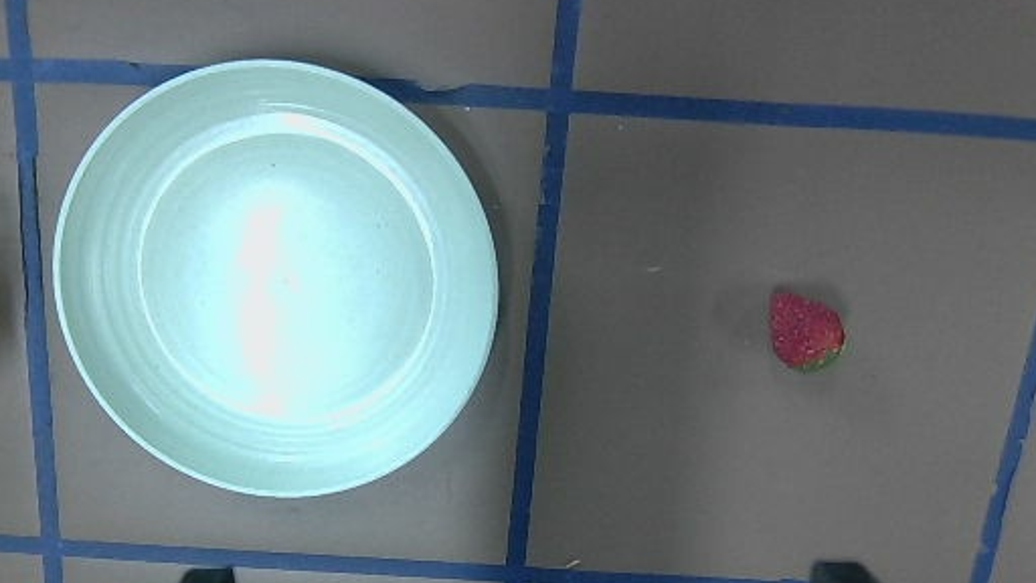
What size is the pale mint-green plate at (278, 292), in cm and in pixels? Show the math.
Real span ≈ 19.3 cm
Edge pixels: (55, 278), (496, 278)
Span in the image = 496 - 55 = 441 px
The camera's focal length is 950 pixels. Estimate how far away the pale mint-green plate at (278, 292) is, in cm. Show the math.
Depth = focal length · real span / span in the image = 950 · 19.3 / 441 = 41.6 cm
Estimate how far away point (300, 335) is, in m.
0.44
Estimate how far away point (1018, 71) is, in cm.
41.1
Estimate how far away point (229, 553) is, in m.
0.48
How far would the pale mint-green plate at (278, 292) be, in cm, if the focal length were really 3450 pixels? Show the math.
Depth = focal length · real span / span in the image = 3450 · 19.3 / 441 = 151.0 cm
